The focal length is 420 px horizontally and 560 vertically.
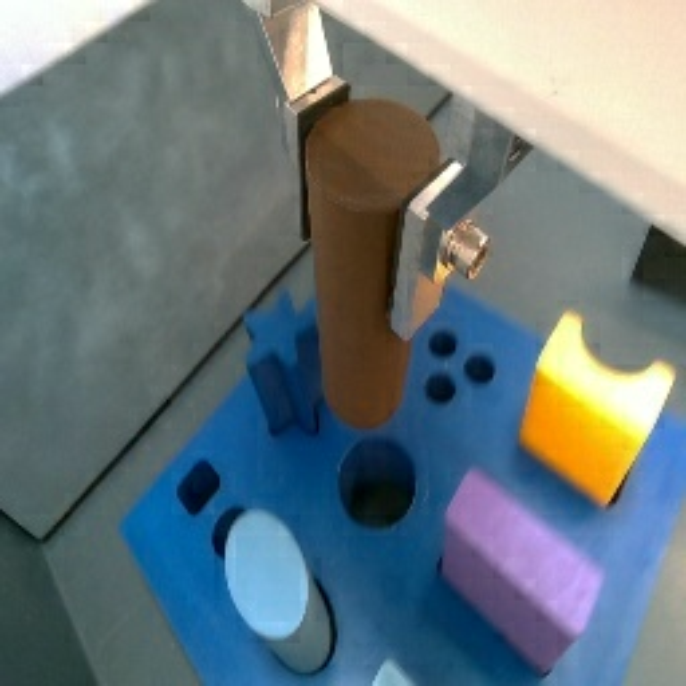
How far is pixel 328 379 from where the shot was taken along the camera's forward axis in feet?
0.574

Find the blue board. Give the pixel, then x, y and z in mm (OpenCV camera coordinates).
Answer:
(204,489), at (-83, 69, 268)

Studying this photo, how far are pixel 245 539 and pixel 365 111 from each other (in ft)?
0.433

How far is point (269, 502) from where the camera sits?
0.236 metres

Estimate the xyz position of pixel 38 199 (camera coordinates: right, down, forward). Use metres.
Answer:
(-0.221, -0.082, 0.310)

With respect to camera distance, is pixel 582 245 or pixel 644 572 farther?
pixel 582 245

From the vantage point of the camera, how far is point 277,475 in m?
0.244

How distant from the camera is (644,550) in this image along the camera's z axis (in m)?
0.194

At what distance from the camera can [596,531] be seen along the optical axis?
0.201 m

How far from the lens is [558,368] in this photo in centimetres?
19.0

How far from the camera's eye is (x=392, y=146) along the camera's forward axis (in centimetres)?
12.2

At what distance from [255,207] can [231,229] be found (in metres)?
0.029

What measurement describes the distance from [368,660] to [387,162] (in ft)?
0.535

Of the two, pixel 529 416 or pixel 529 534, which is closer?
pixel 529 534

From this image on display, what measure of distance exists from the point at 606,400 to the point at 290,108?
0.157 m

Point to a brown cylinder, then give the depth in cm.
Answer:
(368,269), 12.3 cm

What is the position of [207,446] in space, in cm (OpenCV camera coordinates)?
(-8.0, 4.7, 26.2)

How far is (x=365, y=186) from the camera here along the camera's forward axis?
0.376 feet

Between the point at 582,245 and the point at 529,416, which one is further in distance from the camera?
the point at 582,245
